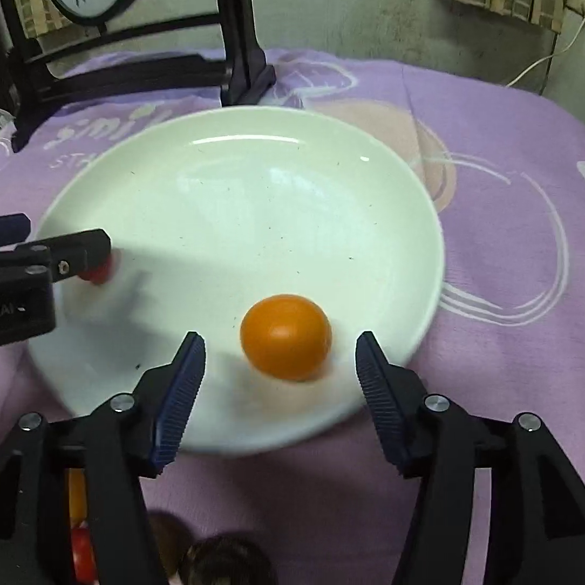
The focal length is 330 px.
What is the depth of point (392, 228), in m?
0.19
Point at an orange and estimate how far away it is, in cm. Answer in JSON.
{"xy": [285, 337], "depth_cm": 12.8}
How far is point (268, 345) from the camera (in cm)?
12.9
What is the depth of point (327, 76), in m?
0.34
